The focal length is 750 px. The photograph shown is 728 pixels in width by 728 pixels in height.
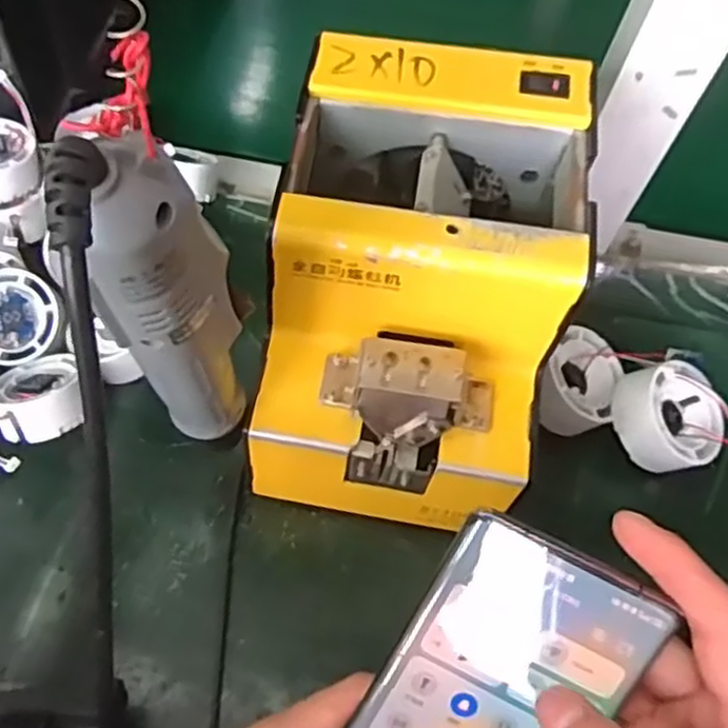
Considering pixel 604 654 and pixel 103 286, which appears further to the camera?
pixel 604 654

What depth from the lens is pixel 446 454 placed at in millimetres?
333

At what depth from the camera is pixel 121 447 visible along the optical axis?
39.1 cm

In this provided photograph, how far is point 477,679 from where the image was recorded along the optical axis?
0.261 metres

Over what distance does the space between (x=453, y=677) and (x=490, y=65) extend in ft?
0.844

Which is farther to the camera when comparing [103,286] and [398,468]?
[398,468]

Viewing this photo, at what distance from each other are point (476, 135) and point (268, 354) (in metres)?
0.135

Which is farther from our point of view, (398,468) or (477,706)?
(398,468)

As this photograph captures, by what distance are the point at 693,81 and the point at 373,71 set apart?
0.151 metres

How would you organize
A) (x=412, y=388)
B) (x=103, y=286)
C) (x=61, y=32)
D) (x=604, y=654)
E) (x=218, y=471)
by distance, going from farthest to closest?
(x=61, y=32)
(x=218, y=471)
(x=412, y=388)
(x=604, y=654)
(x=103, y=286)

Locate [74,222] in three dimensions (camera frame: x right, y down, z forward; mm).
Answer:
(-61, -29, 153)

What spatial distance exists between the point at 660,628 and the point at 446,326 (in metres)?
0.145

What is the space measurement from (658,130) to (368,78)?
0.156 meters

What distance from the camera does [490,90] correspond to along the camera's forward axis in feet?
1.155

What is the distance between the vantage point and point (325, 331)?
348 mm

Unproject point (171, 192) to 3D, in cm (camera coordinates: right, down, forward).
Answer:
(-4.9, -4.2, 18.6)

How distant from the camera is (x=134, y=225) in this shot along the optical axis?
180 millimetres

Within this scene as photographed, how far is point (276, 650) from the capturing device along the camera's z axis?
0.357 m

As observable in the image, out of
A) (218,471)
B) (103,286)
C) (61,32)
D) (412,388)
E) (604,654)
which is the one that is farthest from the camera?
(61,32)

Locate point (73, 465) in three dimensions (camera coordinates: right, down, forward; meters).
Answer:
(-0.157, 0.055, 0.384)

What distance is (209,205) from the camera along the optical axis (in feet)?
1.574

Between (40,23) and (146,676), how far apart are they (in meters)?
0.412

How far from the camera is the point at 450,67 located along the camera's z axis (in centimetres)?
35.2
